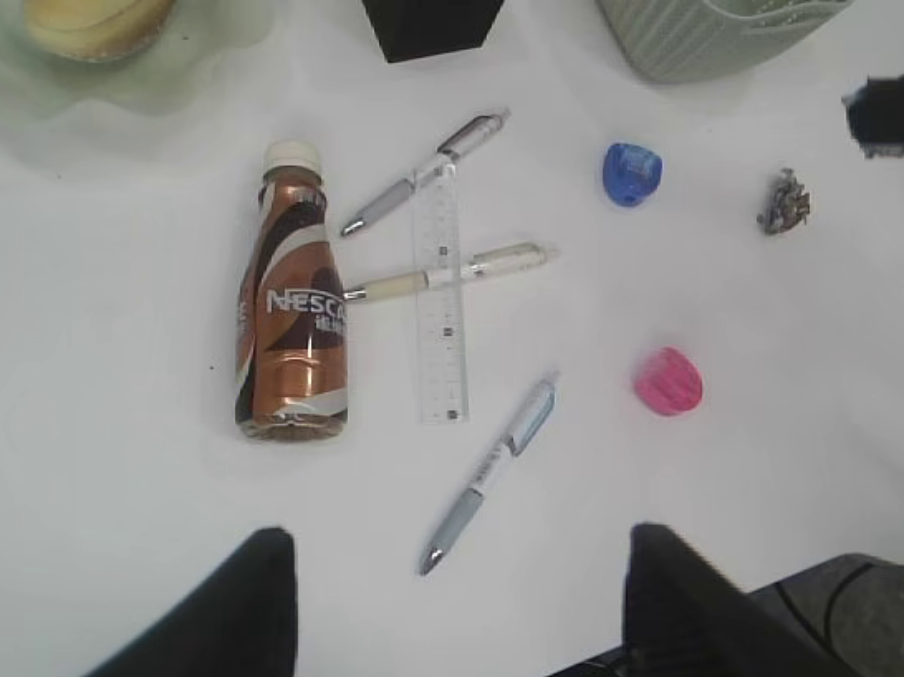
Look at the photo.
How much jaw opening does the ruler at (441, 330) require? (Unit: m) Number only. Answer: 0.026
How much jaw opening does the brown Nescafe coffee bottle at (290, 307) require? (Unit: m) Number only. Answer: 0.052
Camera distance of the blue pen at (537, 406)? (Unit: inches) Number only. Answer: 19.2
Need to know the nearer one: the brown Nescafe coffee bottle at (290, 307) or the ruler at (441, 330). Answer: brown Nescafe coffee bottle
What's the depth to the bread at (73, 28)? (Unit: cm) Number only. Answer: 41.8
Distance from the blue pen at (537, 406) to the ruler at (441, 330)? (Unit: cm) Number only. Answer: 7.3
